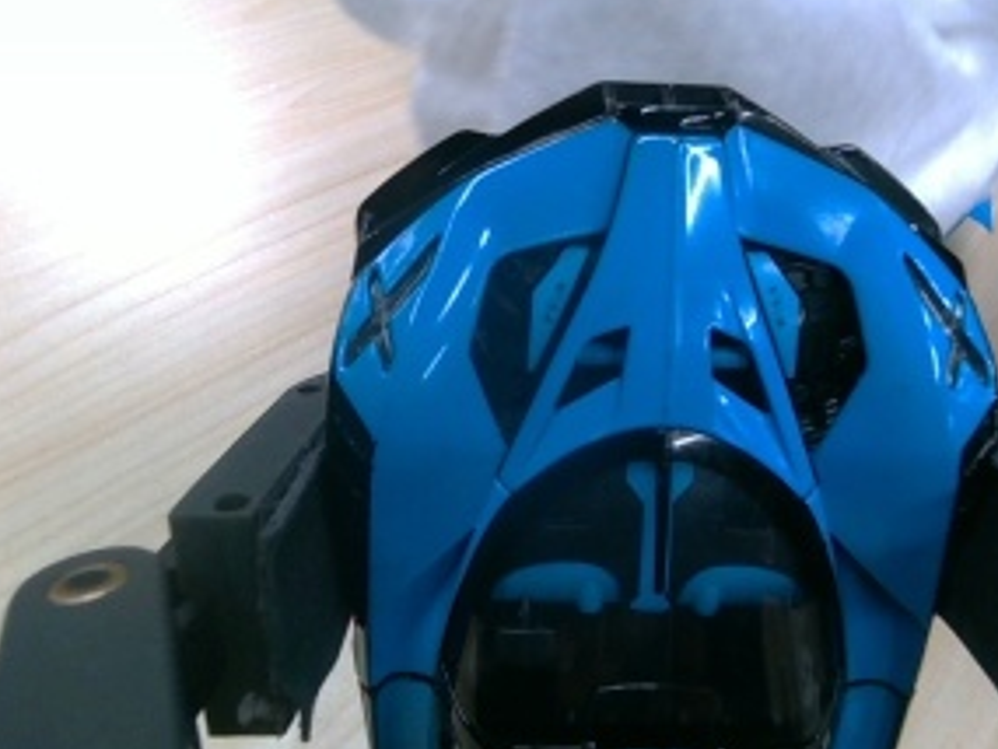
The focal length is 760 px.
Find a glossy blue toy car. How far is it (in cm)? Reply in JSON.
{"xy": [667, 379], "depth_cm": 6.6}
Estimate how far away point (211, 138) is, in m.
0.280
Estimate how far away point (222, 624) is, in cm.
6.6
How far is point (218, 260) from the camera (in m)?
0.242
